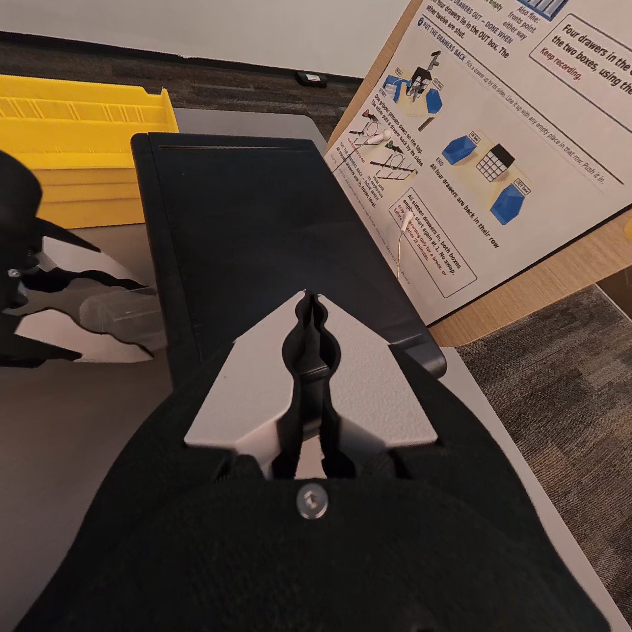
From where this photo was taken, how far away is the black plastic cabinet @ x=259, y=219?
Approximately 0.20 m
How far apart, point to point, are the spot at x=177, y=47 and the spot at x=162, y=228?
Approximately 2.93 m
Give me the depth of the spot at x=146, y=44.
Approximately 1.99 m
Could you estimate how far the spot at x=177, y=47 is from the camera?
Approximately 2.06 m
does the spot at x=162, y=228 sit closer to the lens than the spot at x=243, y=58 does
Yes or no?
Yes
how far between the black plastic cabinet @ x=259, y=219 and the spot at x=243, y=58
Approximately 3.02 m
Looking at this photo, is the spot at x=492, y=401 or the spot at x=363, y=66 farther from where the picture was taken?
The spot at x=363, y=66
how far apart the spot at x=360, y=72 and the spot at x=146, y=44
Approximately 1.91 m
